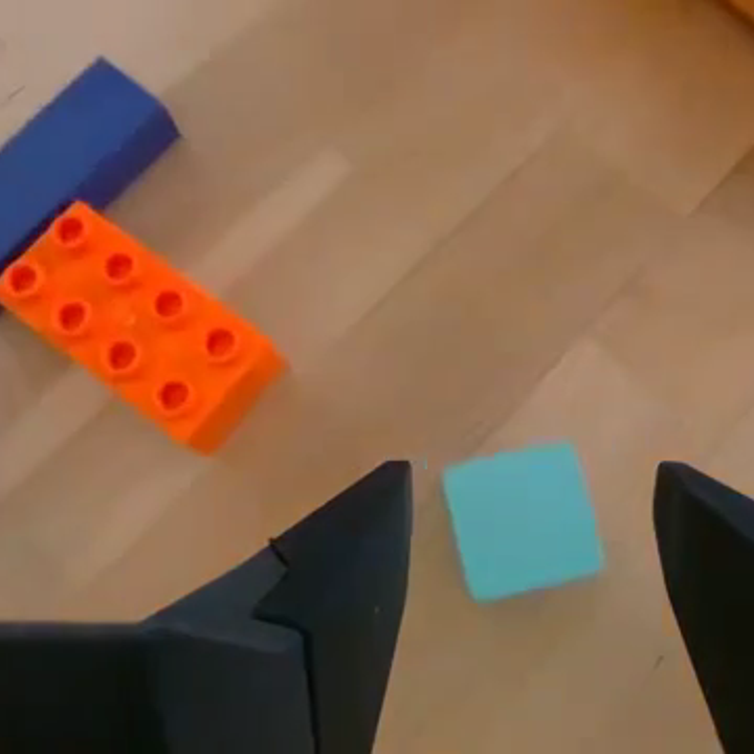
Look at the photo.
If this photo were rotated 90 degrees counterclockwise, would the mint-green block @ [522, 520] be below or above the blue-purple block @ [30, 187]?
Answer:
Above.
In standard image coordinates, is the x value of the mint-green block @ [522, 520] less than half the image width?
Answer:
No.
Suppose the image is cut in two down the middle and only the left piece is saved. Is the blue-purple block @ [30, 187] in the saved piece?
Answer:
Yes.
